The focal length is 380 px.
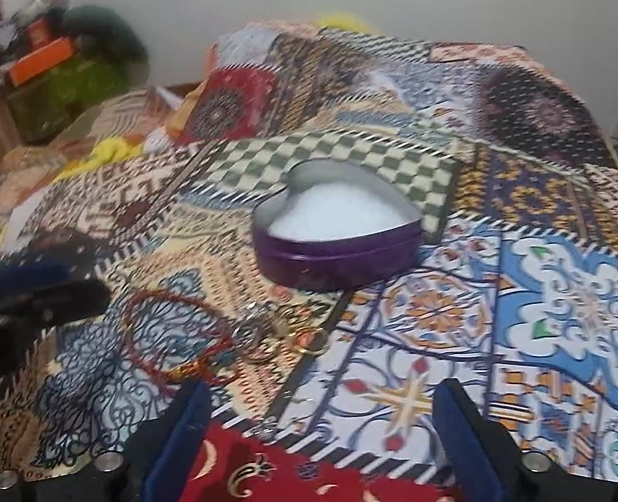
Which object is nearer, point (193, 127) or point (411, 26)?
point (193, 127)

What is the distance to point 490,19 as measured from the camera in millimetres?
1101

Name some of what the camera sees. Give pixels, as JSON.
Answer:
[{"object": "bangle", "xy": [179, 332]}]

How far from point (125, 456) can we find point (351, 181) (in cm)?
22.9

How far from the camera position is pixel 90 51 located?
1.306 meters

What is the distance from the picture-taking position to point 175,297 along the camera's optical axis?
20.8cm

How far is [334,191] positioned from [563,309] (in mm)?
166

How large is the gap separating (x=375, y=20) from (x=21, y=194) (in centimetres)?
129.1

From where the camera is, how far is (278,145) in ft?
1.084

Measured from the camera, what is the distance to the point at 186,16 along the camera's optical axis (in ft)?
4.518

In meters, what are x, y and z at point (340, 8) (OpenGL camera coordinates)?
(0.113, 0.931, -1.244)

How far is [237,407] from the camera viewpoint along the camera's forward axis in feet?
0.501

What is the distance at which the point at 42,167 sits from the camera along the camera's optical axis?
816 mm

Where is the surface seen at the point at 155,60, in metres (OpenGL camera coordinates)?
(-0.722, 0.919, -1.553)

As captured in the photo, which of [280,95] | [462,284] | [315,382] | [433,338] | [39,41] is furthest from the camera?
[39,41]

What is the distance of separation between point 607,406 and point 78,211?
1.410 feet

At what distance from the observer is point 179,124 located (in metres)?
0.676

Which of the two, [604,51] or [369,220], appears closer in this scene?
[369,220]
